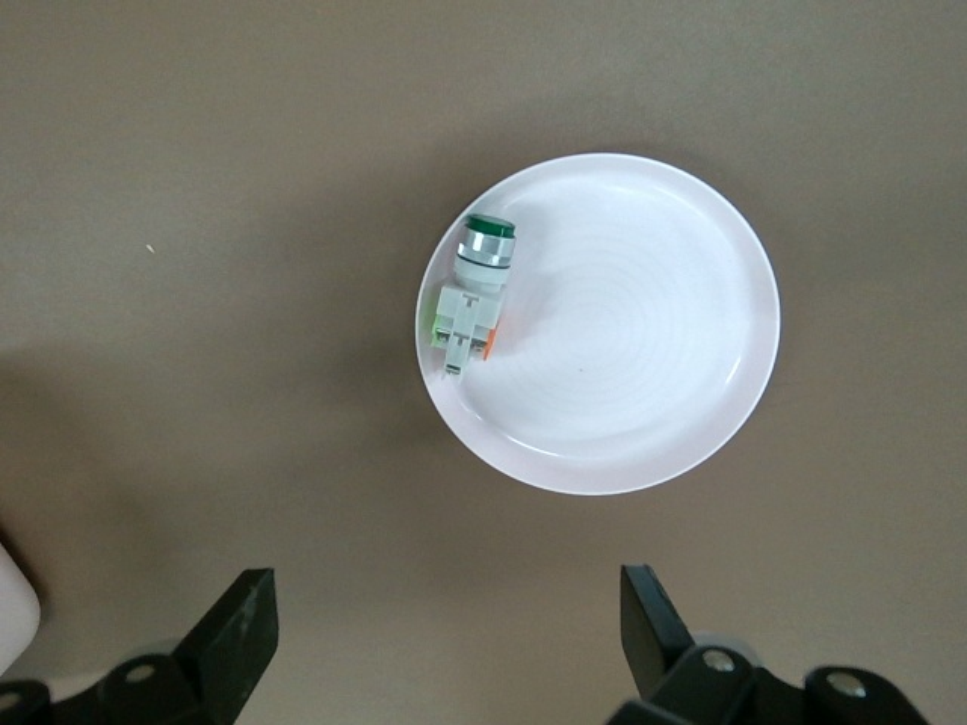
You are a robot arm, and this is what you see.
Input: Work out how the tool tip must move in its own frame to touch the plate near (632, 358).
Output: 3.6 inches to the right, 1.8 inches up, 6.3 inches forward
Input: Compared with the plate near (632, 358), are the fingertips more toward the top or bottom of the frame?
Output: bottom
